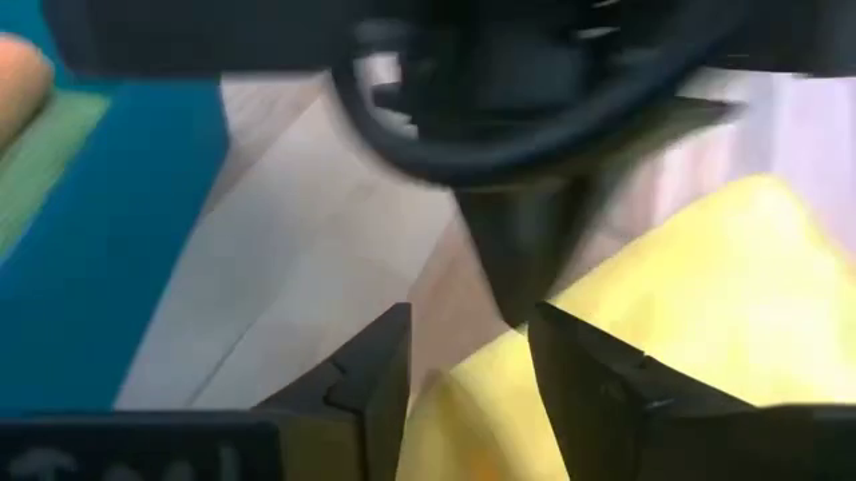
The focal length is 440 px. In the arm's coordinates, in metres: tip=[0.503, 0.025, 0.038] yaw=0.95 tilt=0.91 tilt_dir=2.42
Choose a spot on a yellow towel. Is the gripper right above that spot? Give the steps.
Yellow towel: pixel (462, 402)
Where the gripper would land: (441, 368)
Error right in the picture ~ 0.007 m
Error up in the picture ~ -0.012 m
Picture right, in the arm's axes = (cos(yaw), sin(yaw)) = (cos(0.95), sin(0.95)) = (0.582, 0.813)
Picture up, in the arm's axes = (-sin(yaw), cos(yaw)) = (-0.813, 0.582)
Move = error right * picture right + error up * picture up = 0.007 * (0.582, 0.813) + (-0.012) * (-0.813, 0.582) = (0.014, -0.001) m
Target = tip + move = (0.503, 0.025) + (0.014, -0.001) = (0.517, 0.024) m
Length of the move = sqrt(0.014**2 + (-0.001)**2) = 0.014 m
Lined up (within 0.02 m)? 0.014 < 0.02, so yes
